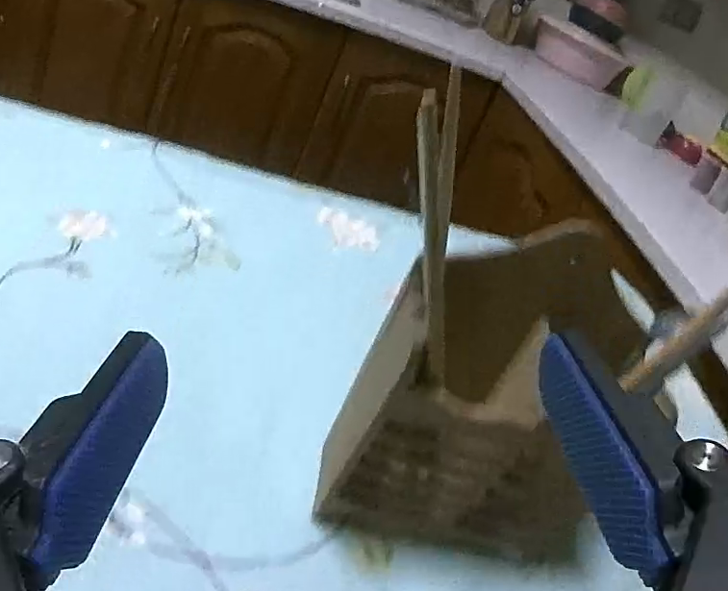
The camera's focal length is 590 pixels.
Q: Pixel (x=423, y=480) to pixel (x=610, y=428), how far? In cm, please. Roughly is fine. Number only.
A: 21
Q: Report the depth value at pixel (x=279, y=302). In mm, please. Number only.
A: 438
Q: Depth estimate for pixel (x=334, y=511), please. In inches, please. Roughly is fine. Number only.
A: 12
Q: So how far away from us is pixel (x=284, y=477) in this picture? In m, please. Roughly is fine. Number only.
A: 0.33
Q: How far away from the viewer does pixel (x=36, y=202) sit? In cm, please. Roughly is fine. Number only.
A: 40
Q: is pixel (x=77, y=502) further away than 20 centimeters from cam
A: No
